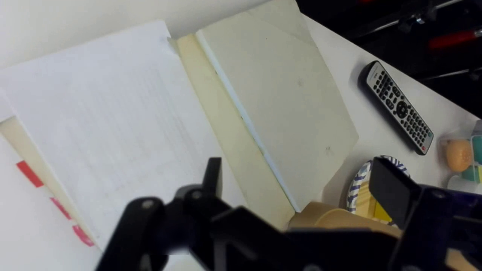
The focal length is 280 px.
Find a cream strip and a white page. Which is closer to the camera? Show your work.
Cream strip: pixel (225, 124), depth ~ 29.5 cm
White page: pixel (113, 131), depth ~ 24.1 cm
Comparison: 24.1 < 29.5
Closer: white page
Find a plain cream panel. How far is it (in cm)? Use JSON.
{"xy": [286, 102], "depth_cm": 33.1}
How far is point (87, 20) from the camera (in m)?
0.270
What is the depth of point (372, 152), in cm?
46.7
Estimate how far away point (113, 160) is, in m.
0.241
